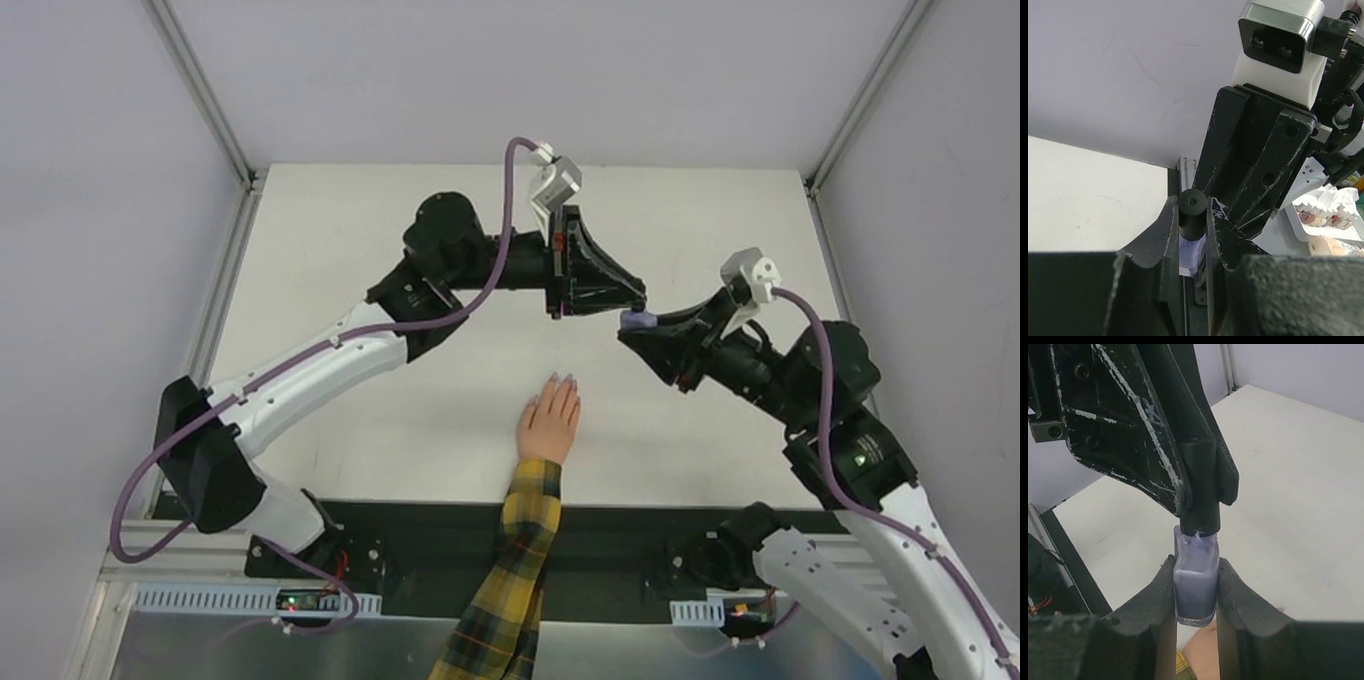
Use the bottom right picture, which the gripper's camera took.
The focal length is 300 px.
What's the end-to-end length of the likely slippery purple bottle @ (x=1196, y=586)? 4.0 cm
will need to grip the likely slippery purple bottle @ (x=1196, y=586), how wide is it 1.7 cm
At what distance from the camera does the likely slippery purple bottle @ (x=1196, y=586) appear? 11.3 cm
